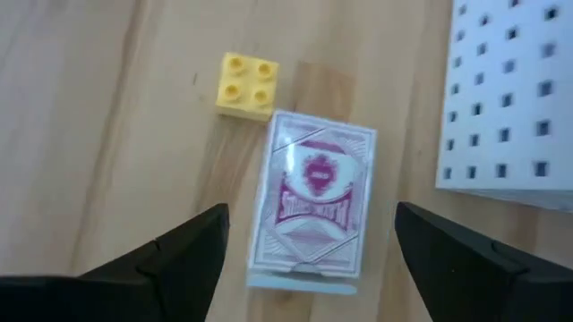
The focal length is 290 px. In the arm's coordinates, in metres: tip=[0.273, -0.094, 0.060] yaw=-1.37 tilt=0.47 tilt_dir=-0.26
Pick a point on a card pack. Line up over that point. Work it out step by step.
Card pack: pixel (313, 201)
Spot straight below the gripper: (285, 204)
Error right in the picture: about 0.016 m
Error up in the picture: about 0.001 m
Picture right, in the arm's axes = (cos(yaw), sin(yaw)) = (cos(-1.37), sin(-1.37)) = (0.199, -0.980)
Picture up, in the arm's axes = (-sin(yaw), cos(yaw)) = (0.980, 0.199)
Move = error right * picture right + error up * picture up = 0.016 * (0.199, -0.980) + 0.001 * (0.980, 0.199) = (0.004, -0.015) m
Target = tip + move = (0.273, -0.094) + (0.004, -0.015) = (0.277, -0.109) m
Distance to move = sqrt(0.004^2 + (-0.015)^2) = 0.016 m
Lined up already (within 0.02 m)? 0.016 < 0.02, so yes
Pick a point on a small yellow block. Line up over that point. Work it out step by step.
Small yellow block: pixel (246, 85)
Spot straight below the gripper: (285, 204)
Error right in the picture: about -0.022 m
Error up in the picture: about 0.067 m
Picture right, in the arm's axes = (cos(yaw), sin(yaw)) = (cos(-1.37), sin(-1.37)) = (0.199, -0.980)
Picture up, in the arm's axes = (-sin(yaw), cos(yaw)) = (0.980, 0.199)
Move = error right * picture right + error up * picture up = -0.022 * (0.199, -0.980) + 0.067 * (0.980, 0.199) = (0.061, 0.035) m
Target = tip + move = (0.273, -0.094) + (0.061, 0.035) = (0.334, -0.059) m
Distance to move = sqrt(0.061^2 + 0.035^2) = 0.070 m
Lined up already (within 0.02 m)? 0.070 >= 0.02, so no
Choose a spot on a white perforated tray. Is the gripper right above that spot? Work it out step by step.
White perforated tray: pixel (510, 89)
Spot straight below the gripper: (285, 204)
Error right in the picture: about 0.119 m
Error up in the picture: about 0.063 m
Picture right, in the arm's axes = (cos(yaw), sin(yaw)) = (cos(-1.37), sin(-1.37)) = (0.199, -0.980)
Picture up, in the arm's axes = (-sin(yaw), cos(yaw)) = (0.980, 0.199)
Move = error right * picture right + error up * picture up = 0.119 * (0.199, -0.980) + 0.063 * (0.980, 0.199) = (0.085, -0.104) m
Target = tip + move = (0.273, -0.094) + (0.085, -0.104) = (0.358, -0.198) m
Distance to move = sqrt(0.085^2 + (-0.104)^2) = 0.134 m
Lined up (within 0.02 m)? 0.134 >= 0.02, so no
